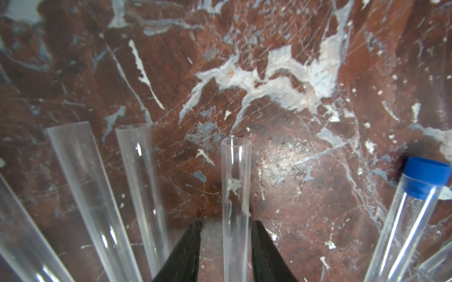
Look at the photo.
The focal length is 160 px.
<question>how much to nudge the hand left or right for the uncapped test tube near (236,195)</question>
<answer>right by 0.6 cm</answer>
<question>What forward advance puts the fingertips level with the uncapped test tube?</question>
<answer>~0.9 cm</answer>
